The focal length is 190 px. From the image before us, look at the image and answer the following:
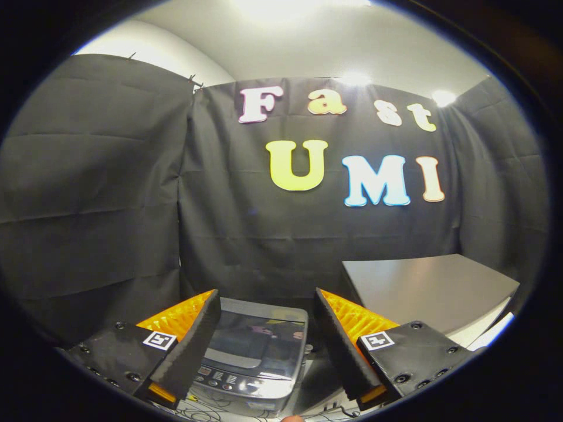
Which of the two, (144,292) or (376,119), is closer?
(144,292)

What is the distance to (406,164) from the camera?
2.848ft

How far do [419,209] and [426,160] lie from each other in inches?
13.28

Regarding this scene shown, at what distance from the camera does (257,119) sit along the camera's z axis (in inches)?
39.18

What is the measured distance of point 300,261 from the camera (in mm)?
967

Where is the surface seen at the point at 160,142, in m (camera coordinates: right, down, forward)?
(-0.627, -0.422, 0.802)

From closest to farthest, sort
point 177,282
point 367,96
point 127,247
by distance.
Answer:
point 127,247 → point 177,282 → point 367,96

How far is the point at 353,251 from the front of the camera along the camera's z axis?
93.0cm

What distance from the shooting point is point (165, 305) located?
0.737 metres

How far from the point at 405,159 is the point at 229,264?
1177 mm

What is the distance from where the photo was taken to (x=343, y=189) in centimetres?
95.7

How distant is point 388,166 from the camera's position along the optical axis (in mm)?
892

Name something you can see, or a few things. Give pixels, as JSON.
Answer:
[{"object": "washing machine", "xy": [253, 357]}]

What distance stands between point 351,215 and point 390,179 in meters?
0.316

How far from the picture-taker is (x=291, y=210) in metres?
0.985

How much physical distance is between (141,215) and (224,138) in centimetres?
64.7

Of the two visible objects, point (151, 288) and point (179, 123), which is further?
point (179, 123)

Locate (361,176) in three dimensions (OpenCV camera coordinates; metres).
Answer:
(0.420, -0.212, 0.933)
